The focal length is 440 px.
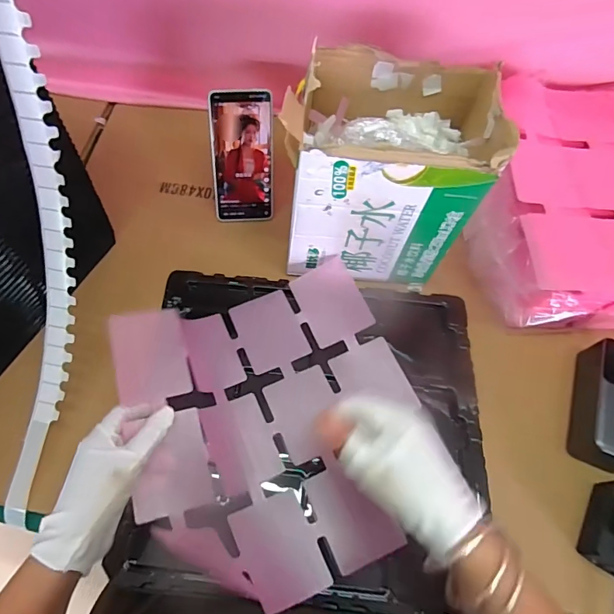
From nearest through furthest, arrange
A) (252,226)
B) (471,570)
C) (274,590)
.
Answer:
1. (471,570)
2. (274,590)
3. (252,226)

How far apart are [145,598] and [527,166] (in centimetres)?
62.4

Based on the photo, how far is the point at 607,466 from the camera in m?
0.490

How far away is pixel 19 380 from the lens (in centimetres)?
47.0

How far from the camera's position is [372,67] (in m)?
0.448

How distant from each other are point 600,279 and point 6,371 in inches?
25.07

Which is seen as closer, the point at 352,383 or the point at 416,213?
the point at 416,213

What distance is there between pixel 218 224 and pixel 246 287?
11.1cm

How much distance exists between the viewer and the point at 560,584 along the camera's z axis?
44.8cm

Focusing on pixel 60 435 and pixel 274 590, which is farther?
pixel 60 435

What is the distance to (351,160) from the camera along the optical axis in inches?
15.42

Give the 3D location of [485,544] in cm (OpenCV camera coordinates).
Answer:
(12.3, 16.6, 32.5)

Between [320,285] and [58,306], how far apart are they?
287 millimetres

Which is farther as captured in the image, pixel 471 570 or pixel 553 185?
pixel 553 185

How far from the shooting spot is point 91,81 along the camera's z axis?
544mm

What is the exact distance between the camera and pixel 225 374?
1.588ft

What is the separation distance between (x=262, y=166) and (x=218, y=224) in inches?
3.93

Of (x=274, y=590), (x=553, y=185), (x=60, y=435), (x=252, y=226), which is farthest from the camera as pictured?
(x=252, y=226)

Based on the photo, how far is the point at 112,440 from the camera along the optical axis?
0.376 m

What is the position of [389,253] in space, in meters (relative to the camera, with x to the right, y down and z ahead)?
(0.093, -0.064, 0.517)

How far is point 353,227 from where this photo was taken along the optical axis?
1.562ft

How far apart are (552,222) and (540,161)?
3.34 inches

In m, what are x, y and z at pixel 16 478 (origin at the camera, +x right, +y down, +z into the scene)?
(-0.289, 0.169, 0.413)
